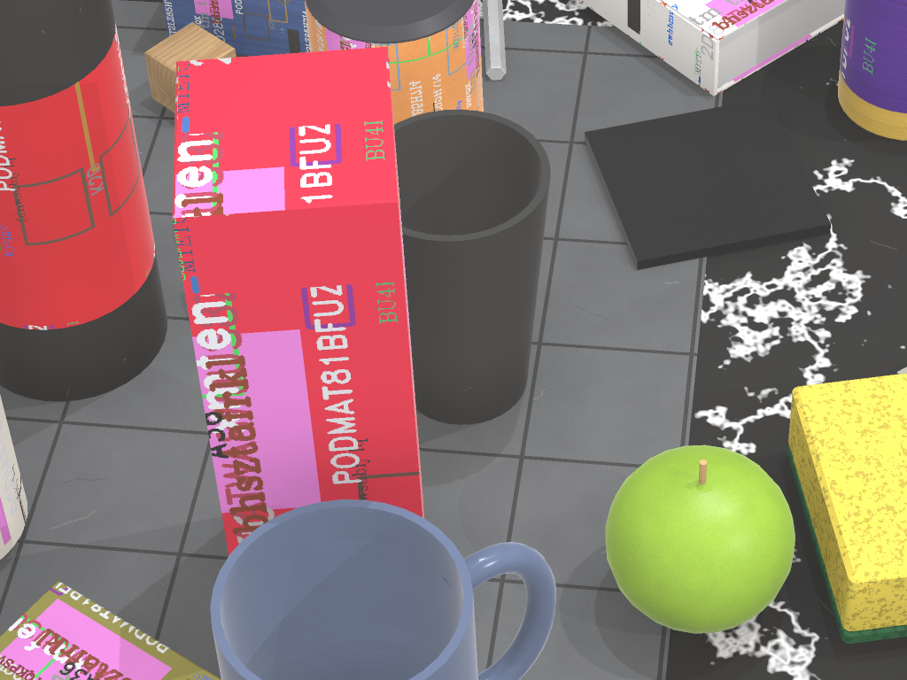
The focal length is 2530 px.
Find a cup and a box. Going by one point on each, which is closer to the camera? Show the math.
Cup: at (473, 272), depth ~ 89.1 cm
Box: at (296, 281), depth ~ 75.3 cm
Comparison: 75.3 < 89.1
Answer: box
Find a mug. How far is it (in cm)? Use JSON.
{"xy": [367, 599], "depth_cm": 82.9}
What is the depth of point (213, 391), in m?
0.79
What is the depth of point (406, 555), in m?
0.81
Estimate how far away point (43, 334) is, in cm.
95.1
